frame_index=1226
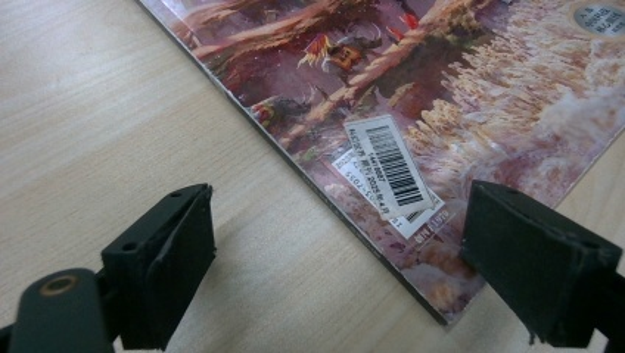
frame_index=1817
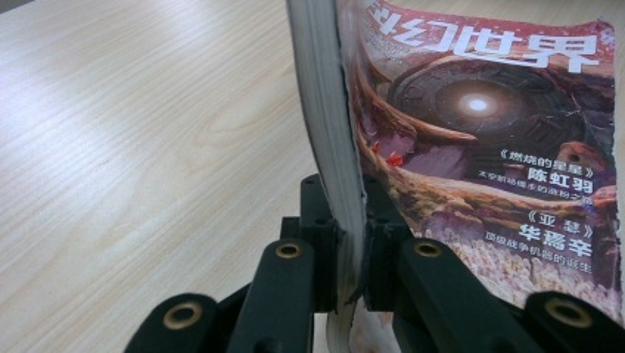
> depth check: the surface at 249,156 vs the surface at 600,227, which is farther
The surface at 249,156.
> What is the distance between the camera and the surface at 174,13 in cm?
30.7 cm.
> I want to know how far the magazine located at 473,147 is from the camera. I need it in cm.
16.9 cm.
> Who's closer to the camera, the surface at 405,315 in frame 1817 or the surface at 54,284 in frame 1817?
The surface at 405,315 in frame 1817.
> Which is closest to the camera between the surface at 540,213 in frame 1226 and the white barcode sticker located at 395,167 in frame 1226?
The surface at 540,213 in frame 1226.
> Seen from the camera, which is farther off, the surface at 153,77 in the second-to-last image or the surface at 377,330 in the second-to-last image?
The surface at 153,77 in the second-to-last image.
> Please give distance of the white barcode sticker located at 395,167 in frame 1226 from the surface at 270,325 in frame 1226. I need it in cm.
6.7 cm.
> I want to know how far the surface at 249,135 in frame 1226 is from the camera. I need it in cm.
12.6 cm.
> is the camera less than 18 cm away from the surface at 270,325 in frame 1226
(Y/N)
Y.
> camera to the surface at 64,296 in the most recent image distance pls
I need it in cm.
14.3 cm.
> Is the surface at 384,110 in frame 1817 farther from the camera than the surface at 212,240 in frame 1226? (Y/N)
Y.
